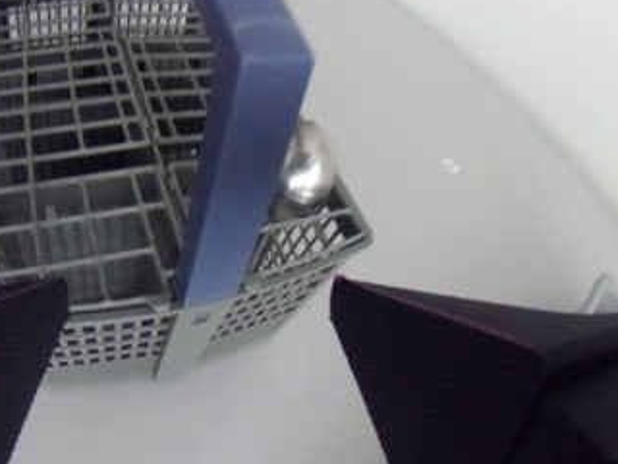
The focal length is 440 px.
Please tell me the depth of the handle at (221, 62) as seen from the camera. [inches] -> It's 3.0 in away.
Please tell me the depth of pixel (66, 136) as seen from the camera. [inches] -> It's 5.9 in away.
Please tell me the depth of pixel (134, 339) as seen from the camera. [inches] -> It's 6.0 in away.
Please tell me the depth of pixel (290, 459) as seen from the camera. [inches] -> It's 9.1 in away.
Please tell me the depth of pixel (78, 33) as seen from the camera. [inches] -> It's 7.3 in away.
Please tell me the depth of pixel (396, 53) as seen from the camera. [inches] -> It's 21.7 in away.
